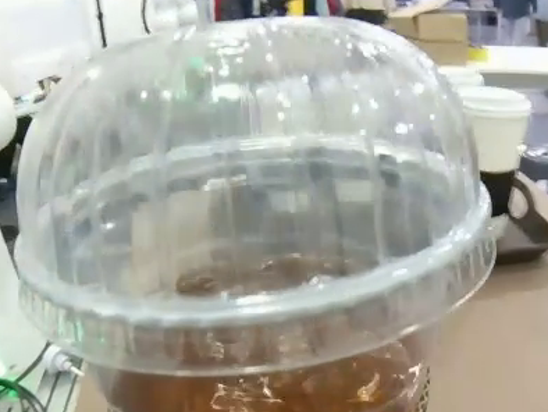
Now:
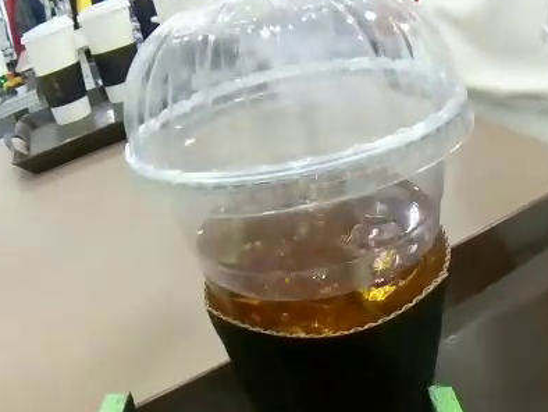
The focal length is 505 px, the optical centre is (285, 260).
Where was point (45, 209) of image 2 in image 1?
hidden
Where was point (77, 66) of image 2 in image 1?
hidden
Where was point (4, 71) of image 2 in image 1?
hidden
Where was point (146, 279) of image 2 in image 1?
out of view
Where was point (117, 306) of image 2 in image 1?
out of view
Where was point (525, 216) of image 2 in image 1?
out of view
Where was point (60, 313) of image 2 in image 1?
out of view
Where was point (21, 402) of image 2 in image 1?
out of view
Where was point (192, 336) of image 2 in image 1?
out of view
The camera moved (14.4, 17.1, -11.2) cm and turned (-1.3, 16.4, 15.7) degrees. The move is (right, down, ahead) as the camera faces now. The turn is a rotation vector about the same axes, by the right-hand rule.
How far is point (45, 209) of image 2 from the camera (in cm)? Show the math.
Match in image 1: hidden, so can't triangulate
Estimated depth ≈ 49.2 cm
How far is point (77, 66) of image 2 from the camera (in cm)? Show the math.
Match in image 1: hidden, so can't triangulate
Estimated depth ≈ 69.3 cm
